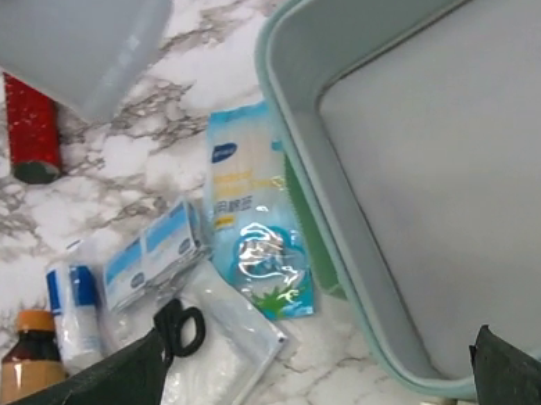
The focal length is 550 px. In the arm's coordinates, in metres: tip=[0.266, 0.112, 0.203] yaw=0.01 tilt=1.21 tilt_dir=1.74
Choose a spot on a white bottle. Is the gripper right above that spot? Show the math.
White bottle: at (72, 20)
Spot straight below the gripper: (424, 388)
Offset right in the picture ≈ -0.038 m
Offset up in the picture ≈ 0.074 m
Picture right, in the arm's axes = (cos(yaw), sin(yaw)) = (cos(0.01), sin(0.01)) = (1.000, 0.010)
Picture up, in the arm's axes = (-sin(yaw), cos(yaw)) = (-0.010, 1.000)
Move = offset right × picture right + offset up × picture up = -0.038 × (1.000, 0.010) + 0.074 × (-0.010, 1.000) = (-0.039, 0.074) m
Target = tip + move = (0.266, 0.112) + (-0.039, 0.074) = (0.227, 0.186) m
Distance to move = √((-0.039)² + 0.074²) = 0.084 m
Lined up (within 0.02 m)? 0.084 ≥ 0.02, so no
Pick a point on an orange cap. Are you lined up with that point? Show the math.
Orange cap: at (32, 321)
Spot straight below the gripper: (424, 388)
Offset right in the picture ≈ -0.314 m
Offset up in the picture ≈ 0.069 m
Picture right, in the arm's axes = (cos(yaw), sin(yaw)) = (cos(0.01), sin(0.01)) = (1.000, 0.010)
Picture up, in the arm's axes = (-sin(yaw), cos(yaw)) = (-0.010, 1.000)
Move = offset right × picture right + offset up × picture up = -0.314 × (1.000, 0.010) + 0.069 × (-0.010, 1.000) = (-0.315, 0.066) m
Target = tip + move = (0.266, 0.112) + (-0.315, 0.066) = (-0.049, 0.178) m
Distance to move = √((-0.315)² + 0.066²) = 0.322 m
Lined up (within 0.02 m)? 0.322 ≥ 0.02, so no
